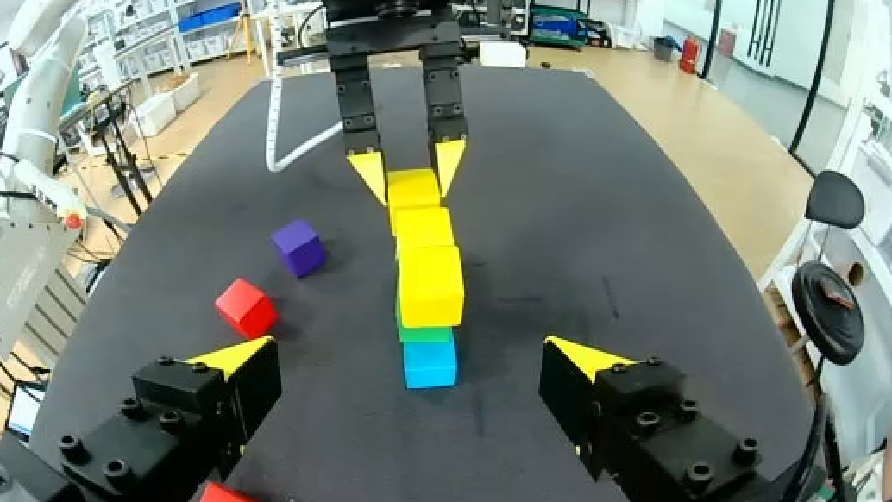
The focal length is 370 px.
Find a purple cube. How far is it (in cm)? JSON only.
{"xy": [295, 240], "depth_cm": 27.7}
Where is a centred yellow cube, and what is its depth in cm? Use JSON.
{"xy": [430, 283], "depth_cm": 16.9}
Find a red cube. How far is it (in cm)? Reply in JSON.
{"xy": [245, 306], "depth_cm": 22.9}
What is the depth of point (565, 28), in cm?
342.2
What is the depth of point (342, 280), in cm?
28.4
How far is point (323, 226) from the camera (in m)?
0.33
